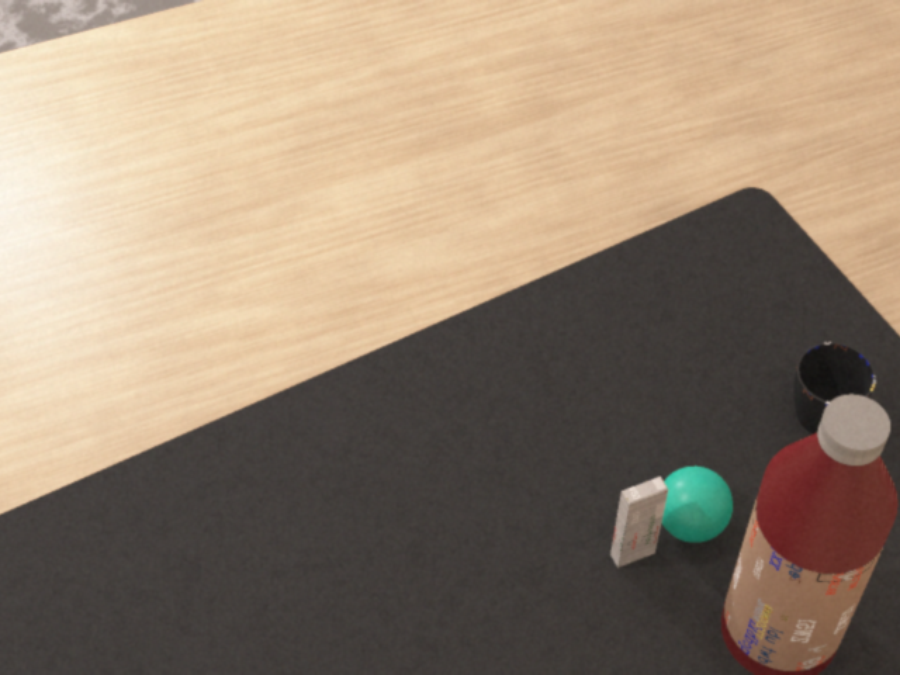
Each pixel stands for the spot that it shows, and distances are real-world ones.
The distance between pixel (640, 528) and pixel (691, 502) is 0.033 meters.
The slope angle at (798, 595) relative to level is 90°.
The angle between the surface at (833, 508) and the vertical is 25°.
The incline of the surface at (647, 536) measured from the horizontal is 90°.
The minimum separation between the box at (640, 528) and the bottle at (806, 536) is 0.048 meters.
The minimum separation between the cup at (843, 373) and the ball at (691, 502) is 0.072 meters.
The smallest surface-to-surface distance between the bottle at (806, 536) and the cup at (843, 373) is 0.093 meters.
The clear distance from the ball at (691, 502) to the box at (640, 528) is 0.007 meters.
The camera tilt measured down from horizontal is 53°.
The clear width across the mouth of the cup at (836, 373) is 0.043 meters.
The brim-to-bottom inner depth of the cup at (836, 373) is 0.036 meters.
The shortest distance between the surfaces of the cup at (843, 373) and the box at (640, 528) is 0.119 meters.
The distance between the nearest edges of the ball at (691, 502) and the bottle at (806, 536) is 0.026 meters.
